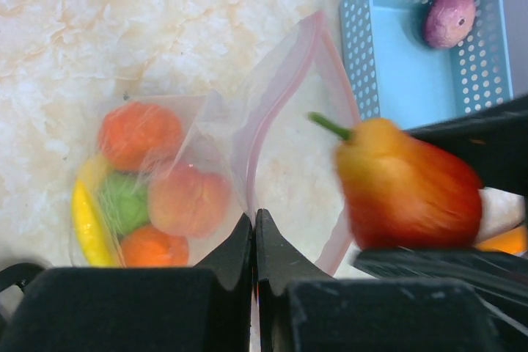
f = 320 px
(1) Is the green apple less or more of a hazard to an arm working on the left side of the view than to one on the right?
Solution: more
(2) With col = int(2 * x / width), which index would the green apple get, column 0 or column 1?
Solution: column 0
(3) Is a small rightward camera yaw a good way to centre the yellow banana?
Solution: no
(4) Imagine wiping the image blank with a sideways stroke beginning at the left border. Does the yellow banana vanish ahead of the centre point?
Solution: yes
